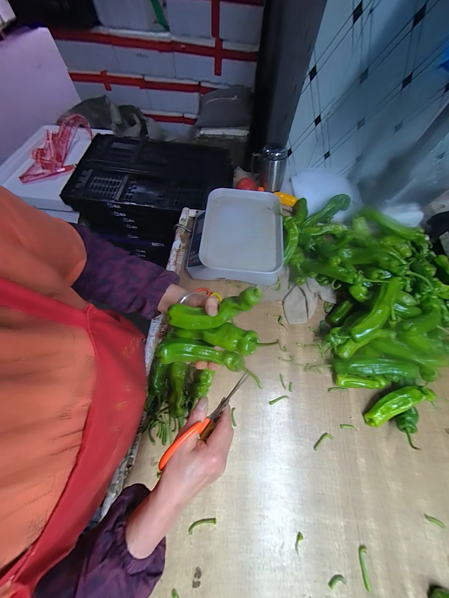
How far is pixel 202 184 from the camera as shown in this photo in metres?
0.81

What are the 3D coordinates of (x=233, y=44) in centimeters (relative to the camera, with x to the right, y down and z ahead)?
(5.6, -157.9, 125.9)

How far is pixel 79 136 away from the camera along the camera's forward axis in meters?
1.04

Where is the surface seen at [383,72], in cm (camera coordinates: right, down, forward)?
(42.7, -61.1, 54.7)

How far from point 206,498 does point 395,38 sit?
1.14 meters

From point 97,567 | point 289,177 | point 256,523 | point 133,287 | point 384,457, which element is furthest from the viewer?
point 289,177

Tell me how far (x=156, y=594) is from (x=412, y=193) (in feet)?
4.12

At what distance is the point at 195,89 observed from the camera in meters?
1.51

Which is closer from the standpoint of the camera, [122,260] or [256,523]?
[122,260]

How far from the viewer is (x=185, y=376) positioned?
500 mm

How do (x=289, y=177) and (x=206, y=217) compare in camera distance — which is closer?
(x=206, y=217)

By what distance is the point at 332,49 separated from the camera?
0.52 m

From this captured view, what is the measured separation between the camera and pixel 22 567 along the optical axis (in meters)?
0.16

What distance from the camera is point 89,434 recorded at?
8.39 inches

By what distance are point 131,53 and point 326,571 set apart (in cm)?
259.2

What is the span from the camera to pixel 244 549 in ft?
1.26

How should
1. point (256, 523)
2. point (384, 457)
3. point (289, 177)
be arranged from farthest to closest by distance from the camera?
point (289, 177), point (384, 457), point (256, 523)

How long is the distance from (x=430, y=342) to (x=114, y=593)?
74.0cm

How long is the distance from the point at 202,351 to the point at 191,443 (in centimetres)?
11.8

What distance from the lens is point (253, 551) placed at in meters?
0.39

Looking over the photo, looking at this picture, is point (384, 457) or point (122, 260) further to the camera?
point (384, 457)

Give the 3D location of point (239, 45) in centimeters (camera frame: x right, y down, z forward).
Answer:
(9.3, -159.4, 127.8)

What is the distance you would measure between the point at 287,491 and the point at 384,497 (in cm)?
20.7
